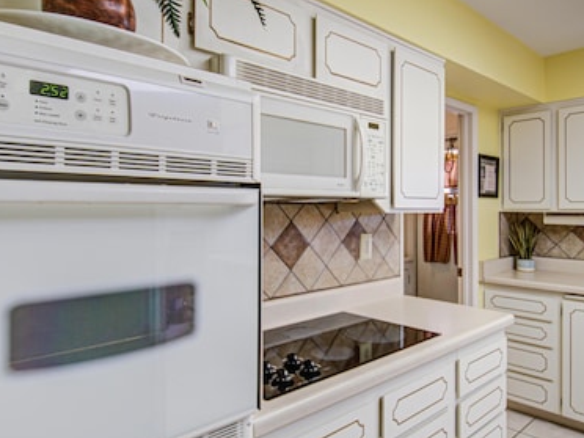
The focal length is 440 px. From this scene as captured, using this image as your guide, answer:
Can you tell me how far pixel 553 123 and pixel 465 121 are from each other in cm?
63

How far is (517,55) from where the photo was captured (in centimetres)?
271

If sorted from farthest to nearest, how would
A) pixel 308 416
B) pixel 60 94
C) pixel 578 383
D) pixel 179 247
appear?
pixel 578 383 → pixel 308 416 → pixel 179 247 → pixel 60 94

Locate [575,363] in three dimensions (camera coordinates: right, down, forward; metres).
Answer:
(1.74, 0.88, 2.56)

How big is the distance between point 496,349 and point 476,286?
1189 millimetres

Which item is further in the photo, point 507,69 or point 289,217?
point 507,69

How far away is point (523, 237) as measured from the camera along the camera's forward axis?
126 inches

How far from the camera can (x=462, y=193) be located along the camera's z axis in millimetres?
2965

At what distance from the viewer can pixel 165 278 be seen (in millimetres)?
778

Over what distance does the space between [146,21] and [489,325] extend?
160cm

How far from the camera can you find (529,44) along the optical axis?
9.16ft

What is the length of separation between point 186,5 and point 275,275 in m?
0.98

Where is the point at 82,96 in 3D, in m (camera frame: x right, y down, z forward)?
(-0.31, -0.18, 0.69)

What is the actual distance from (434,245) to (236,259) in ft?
13.3

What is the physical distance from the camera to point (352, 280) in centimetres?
203

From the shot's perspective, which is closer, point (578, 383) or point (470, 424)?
point (470, 424)

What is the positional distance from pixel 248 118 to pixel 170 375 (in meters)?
0.49

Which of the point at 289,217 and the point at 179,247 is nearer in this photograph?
the point at 179,247

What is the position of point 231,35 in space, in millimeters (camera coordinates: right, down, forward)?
(-178, -561, 1347)

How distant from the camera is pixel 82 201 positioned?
67cm

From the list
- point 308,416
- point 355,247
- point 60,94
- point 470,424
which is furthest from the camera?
point 355,247

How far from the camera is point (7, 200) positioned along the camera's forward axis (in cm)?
62

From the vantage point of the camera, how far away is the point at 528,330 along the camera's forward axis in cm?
276
